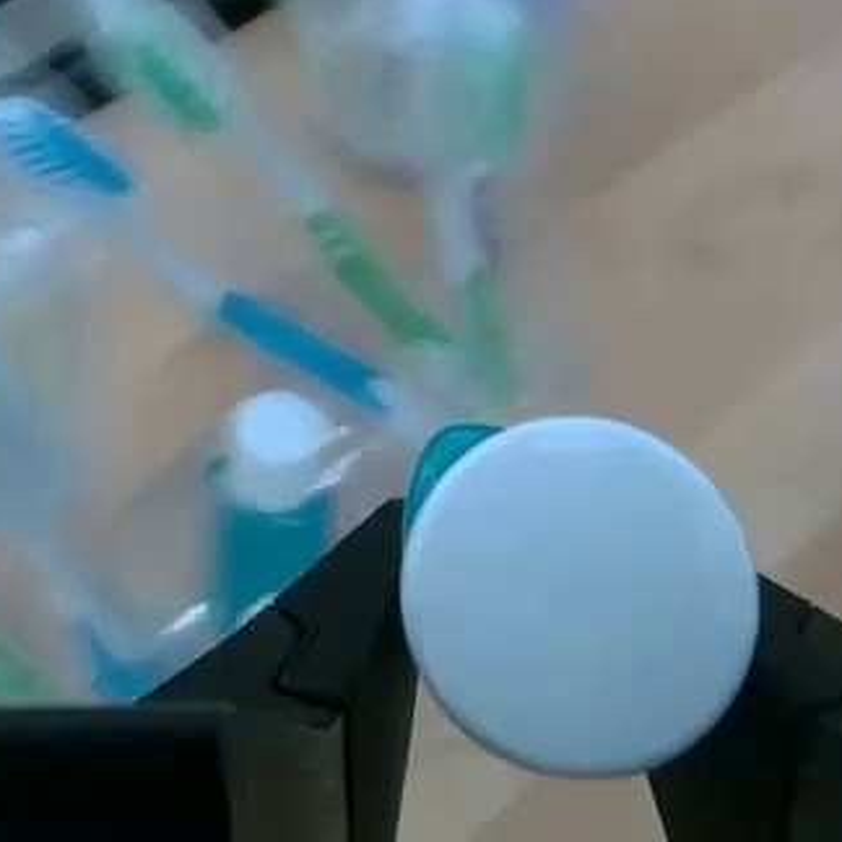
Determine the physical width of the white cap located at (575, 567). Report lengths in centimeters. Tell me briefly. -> For the white cap located at (575, 567), the width is 2.8cm.
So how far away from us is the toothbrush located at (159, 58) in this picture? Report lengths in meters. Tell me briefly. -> The range from the camera to the toothbrush located at (159, 58) is 0.144m.
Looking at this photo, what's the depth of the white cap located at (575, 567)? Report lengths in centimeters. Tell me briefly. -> Along the camera's viewing axis, the white cap located at (575, 567) is 6.7cm out.
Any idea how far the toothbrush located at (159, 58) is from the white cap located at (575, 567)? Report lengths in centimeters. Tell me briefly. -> Straight-line distance, the toothbrush located at (159, 58) to the white cap located at (575, 567): 11.9cm.
